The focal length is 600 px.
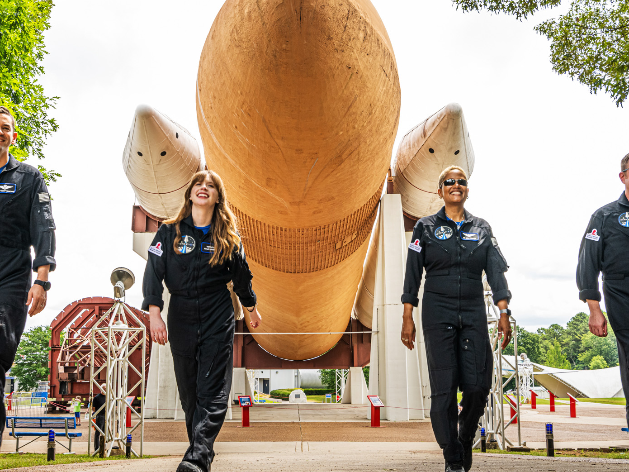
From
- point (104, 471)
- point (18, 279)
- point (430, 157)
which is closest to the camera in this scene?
point (18, 279)

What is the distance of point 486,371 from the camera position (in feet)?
12.0

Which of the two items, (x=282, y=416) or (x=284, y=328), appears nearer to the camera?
(x=284, y=328)

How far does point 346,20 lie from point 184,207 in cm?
249

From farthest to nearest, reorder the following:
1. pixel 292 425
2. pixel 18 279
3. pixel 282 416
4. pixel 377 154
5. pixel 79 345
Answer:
pixel 79 345, pixel 282 416, pixel 292 425, pixel 377 154, pixel 18 279

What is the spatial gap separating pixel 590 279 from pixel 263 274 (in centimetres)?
616

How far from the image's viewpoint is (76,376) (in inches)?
1053

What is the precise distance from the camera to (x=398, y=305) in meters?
12.3

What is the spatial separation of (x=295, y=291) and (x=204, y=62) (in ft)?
16.2

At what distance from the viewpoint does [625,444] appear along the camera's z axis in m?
10.8

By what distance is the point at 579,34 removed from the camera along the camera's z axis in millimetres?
9367

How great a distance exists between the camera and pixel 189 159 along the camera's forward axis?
1092cm

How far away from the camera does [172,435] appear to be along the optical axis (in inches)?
465

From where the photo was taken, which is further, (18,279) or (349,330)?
(349,330)

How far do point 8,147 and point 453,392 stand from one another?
9.69 ft

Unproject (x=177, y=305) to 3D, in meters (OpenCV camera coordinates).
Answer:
(-0.78, 0.39, 3.40)

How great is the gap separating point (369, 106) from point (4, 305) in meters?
3.94

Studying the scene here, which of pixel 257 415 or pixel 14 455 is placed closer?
pixel 14 455

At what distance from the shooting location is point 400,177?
40.1 feet

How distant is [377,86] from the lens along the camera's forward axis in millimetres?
5882

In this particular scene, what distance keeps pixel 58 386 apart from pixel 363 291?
62.4ft

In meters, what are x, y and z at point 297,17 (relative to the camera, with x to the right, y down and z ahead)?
(-0.14, -1.78, 4.89)

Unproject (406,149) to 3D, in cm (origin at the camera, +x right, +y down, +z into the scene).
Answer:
(183, -173, 1204)
